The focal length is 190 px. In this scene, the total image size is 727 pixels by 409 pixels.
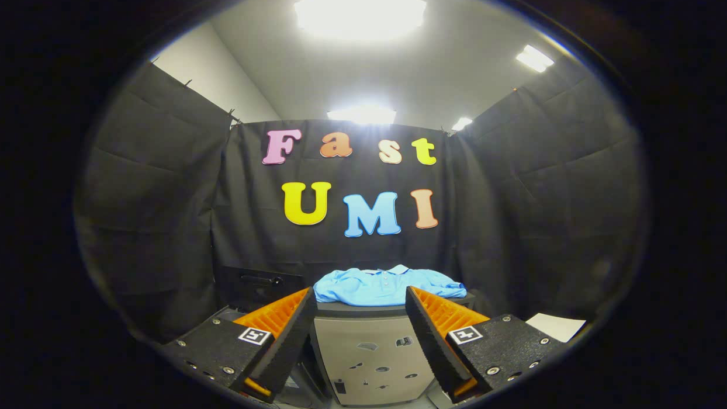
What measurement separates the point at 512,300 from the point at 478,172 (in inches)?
36.52

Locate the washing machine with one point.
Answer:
[369, 354]

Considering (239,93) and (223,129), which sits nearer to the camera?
(223,129)

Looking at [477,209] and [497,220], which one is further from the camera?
[477,209]

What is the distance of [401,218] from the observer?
1209 millimetres

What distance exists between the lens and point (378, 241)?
1.169 metres

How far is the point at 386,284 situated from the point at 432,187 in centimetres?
99.3

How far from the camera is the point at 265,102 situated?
2.242 m

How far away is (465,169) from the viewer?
1.197 meters

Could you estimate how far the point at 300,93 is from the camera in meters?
2.373

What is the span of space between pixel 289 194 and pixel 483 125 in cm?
144.5

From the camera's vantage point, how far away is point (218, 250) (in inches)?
34.92

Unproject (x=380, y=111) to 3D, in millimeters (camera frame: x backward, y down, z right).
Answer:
(-2926, -1827, 289)

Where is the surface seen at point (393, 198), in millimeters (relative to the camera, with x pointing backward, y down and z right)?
(-1245, -42, 197)

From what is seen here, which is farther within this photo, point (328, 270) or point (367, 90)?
point (367, 90)

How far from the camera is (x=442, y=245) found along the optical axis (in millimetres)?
1176

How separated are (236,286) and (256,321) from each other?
0.694 metres

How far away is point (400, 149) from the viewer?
1392mm
